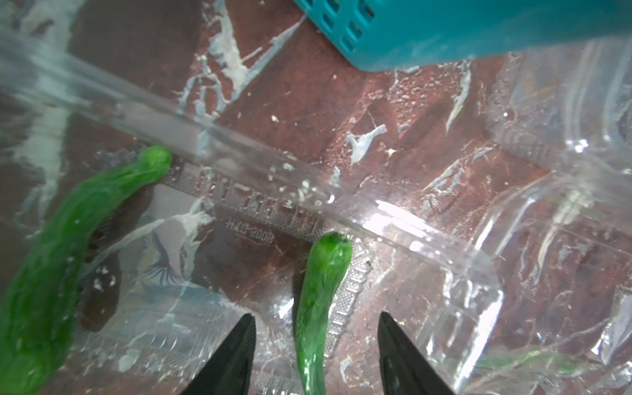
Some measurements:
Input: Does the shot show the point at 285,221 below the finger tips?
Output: Nope.
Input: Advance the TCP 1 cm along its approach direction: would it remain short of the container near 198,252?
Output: Yep.
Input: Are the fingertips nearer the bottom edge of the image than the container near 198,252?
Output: Yep.
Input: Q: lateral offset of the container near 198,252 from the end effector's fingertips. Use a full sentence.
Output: The horizontal offset in the image from the tool tip to the container near 198,252 is 58 mm left.
